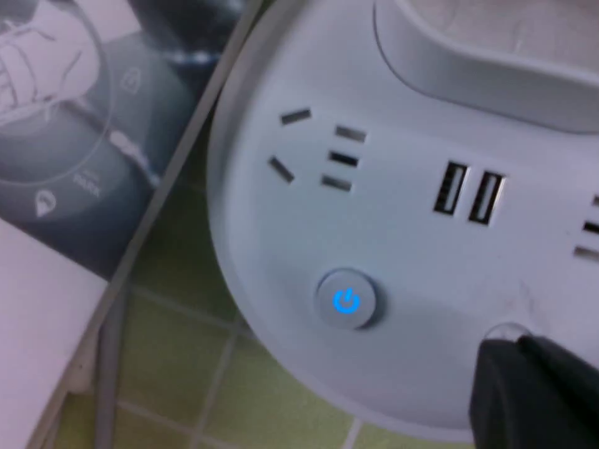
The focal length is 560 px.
1. Find the depth of the spot at pixel column 276, row 430.
Somewhere near 188 mm.
2. I want to know how far the spot at pixel column 21, row 376 is from the camera.
About 152 mm from the camera.
3. Looking at this photo, what's the depth of the spot at pixel column 274, row 424?
I'd estimate 188 mm.
4. Report the depth value at the spot at pixel column 480, row 270.
141 mm from the camera.
5. Distance of the spot at pixel column 342, row 196 from the lens?
Close to 143 mm.
